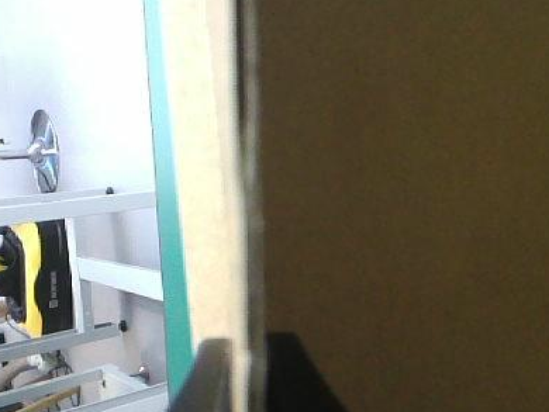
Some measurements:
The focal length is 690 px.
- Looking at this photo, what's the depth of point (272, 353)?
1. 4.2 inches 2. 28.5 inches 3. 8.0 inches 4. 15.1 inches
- 1
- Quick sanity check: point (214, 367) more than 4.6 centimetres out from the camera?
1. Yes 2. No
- 1
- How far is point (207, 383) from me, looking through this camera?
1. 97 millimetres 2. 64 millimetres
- 1
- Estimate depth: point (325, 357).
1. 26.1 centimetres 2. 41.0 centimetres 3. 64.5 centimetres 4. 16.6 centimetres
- 4
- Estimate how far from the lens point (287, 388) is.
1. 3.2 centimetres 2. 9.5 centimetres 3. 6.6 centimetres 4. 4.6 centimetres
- 2
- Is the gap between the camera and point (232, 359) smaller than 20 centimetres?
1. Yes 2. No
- 1
